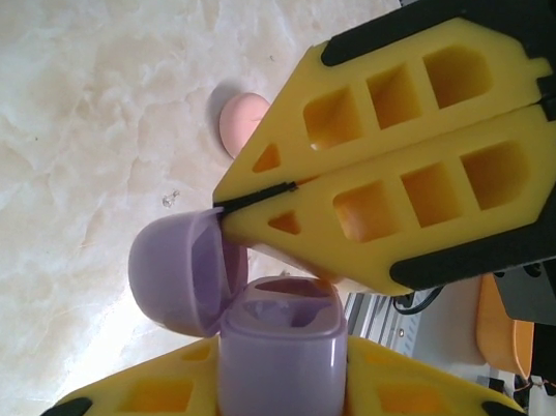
How much distance separates the camera from pixel (185, 154)? [m] Leave out the unit. -> 0.255
What's the range from the camera to the lilac case at (278, 397)? [m] Leave out the unit. -> 0.056
Could you estimate how far pixel (263, 88) is from the camera? [m] Leave out the unit. -> 0.315
what depth is pixel (287, 231) at
[m] Leave out the unit. -> 0.081
For this image, determine the depth of pixel (430, 191). [m] Leave out the unit. -> 0.076
